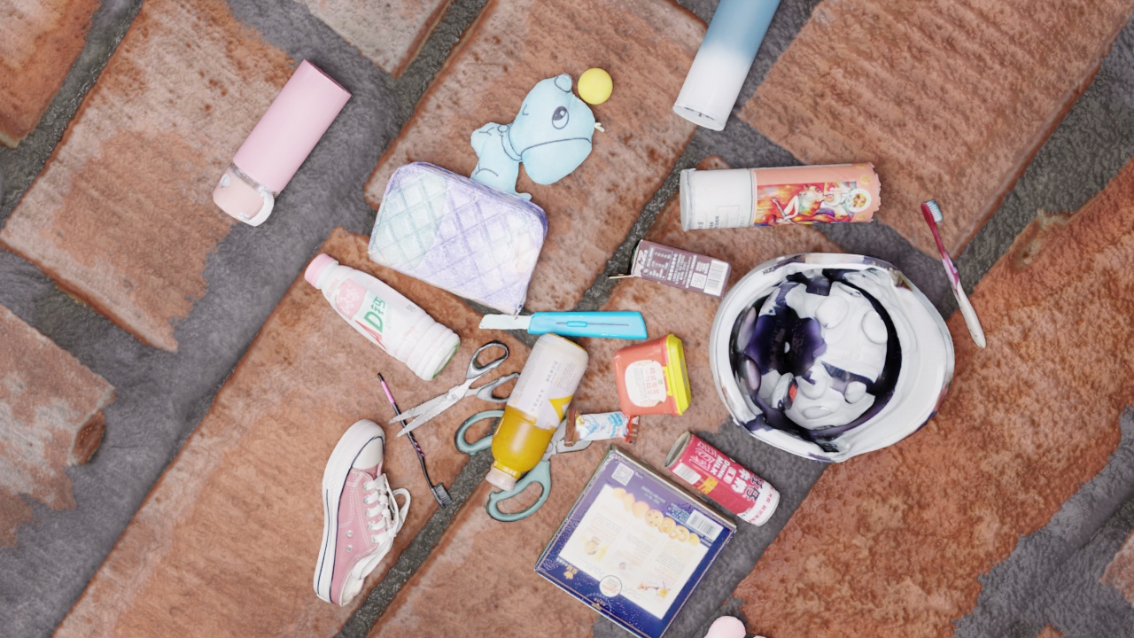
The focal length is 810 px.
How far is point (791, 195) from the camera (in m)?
0.899
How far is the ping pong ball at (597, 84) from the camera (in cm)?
94.5
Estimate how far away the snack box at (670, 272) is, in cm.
92.6
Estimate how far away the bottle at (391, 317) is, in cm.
97.3
